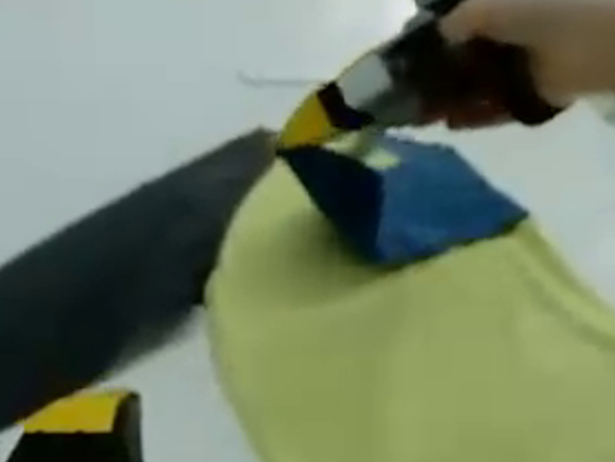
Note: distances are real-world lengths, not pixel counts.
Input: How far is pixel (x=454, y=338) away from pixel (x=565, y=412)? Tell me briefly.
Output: The distance separating pixel (x=454, y=338) and pixel (x=565, y=412) is roughly 10.4 cm.
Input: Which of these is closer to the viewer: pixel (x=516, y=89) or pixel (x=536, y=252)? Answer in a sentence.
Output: Between pixel (x=536, y=252) and pixel (x=516, y=89), the nearer to the camera turns out to be pixel (x=516, y=89).
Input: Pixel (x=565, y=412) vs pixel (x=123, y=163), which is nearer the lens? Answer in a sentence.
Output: Comparing pixel (x=565, y=412) with pixel (x=123, y=163), the nearer to the camera is pixel (x=565, y=412).
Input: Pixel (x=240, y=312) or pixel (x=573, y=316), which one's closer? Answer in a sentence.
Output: Comparing how far pixel (x=573, y=316) and pixel (x=240, y=312) are from the camera, the nearer is pixel (x=240, y=312).
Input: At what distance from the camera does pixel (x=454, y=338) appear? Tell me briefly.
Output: The camera is separated from pixel (x=454, y=338) by 33.4 cm.
